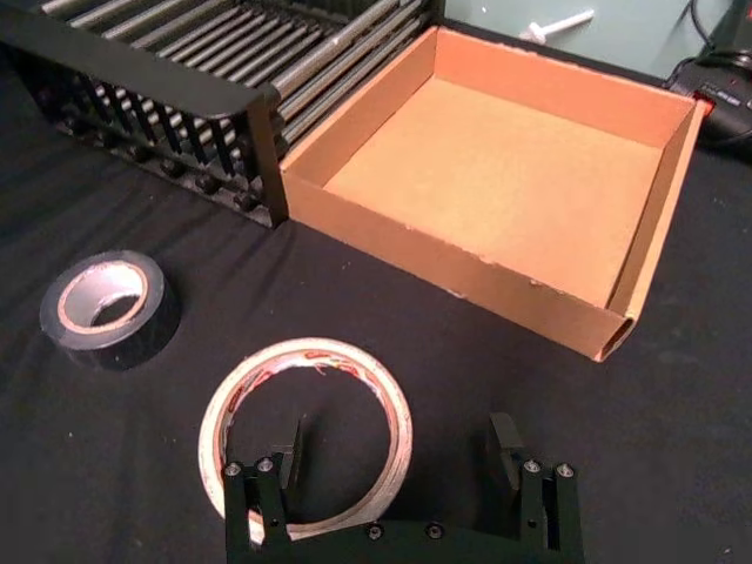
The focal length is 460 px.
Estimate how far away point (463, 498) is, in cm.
19.3
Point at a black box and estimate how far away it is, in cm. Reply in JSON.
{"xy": [141, 65], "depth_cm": 23.7}
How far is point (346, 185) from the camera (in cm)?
30.9
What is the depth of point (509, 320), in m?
0.24
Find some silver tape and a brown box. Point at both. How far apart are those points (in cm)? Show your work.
Silver tape: at (160, 316), depth ≈ 22.2 cm
Brown box: at (494, 178), depth ≈ 31.3 cm
Offset across the image ≈ 20.4 cm
Depth offset = 31.3 − 22.2 = 9.1 cm
Distance = √(offset across the image² + depth offset²) = √(20.4² + 9.1²) = 22.3 cm
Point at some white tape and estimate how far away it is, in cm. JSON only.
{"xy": [307, 351], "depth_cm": 22.9}
